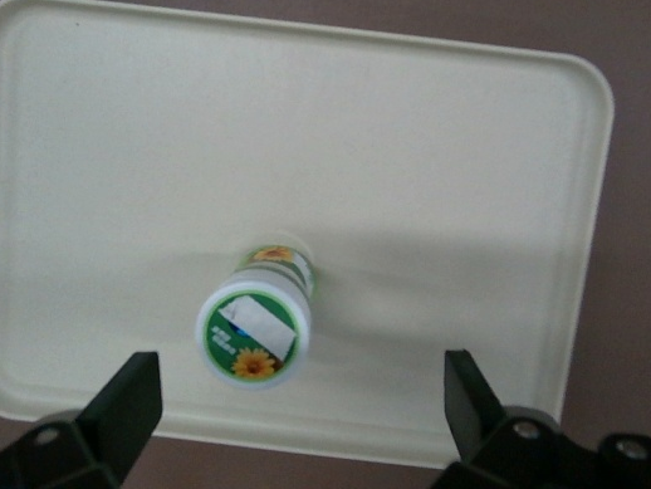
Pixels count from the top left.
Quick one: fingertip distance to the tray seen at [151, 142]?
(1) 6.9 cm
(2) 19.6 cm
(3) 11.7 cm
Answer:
(2) 19.6 cm
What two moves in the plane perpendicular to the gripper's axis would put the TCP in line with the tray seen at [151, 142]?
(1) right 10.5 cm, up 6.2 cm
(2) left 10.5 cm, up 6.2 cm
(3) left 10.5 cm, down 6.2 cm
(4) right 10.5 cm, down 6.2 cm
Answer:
(2) left 10.5 cm, up 6.2 cm
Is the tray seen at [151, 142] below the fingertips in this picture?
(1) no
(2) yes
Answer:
(1) no
